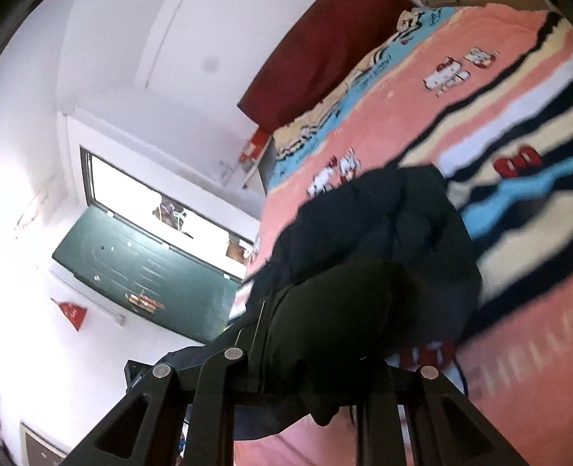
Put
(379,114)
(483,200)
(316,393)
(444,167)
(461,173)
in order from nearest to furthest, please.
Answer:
(316,393) → (483,200) → (461,173) → (444,167) → (379,114)

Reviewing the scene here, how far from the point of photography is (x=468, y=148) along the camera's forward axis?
28.7 centimetres

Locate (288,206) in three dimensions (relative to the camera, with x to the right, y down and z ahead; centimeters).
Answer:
(0.8, -10.8, 95.8)

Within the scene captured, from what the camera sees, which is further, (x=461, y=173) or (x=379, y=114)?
(x=379, y=114)

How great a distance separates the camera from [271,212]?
1135 millimetres

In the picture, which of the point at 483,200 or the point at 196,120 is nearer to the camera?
the point at 483,200

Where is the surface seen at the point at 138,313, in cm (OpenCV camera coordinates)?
(-135.3, 70.1, 174.6)

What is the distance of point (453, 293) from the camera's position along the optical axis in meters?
0.177

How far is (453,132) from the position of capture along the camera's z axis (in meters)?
0.331

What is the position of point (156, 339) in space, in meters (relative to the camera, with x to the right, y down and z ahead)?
(-1.201, 0.945, 1.760)

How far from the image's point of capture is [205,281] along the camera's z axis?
7.434 feet

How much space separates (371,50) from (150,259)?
2.485 m

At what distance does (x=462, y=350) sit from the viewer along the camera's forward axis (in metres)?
0.154

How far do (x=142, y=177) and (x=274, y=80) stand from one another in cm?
118.8

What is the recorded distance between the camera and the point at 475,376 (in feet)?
0.422

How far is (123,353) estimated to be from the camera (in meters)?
1.494

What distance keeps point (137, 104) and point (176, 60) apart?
497 millimetres

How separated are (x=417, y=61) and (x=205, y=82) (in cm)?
164.6

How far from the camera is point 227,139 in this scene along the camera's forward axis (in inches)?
74.82

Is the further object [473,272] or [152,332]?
[152,332]

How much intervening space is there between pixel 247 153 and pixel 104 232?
1590 mm

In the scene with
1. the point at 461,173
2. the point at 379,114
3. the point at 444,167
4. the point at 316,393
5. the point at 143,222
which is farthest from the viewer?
the point at 143,222

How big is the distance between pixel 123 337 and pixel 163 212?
1900mm
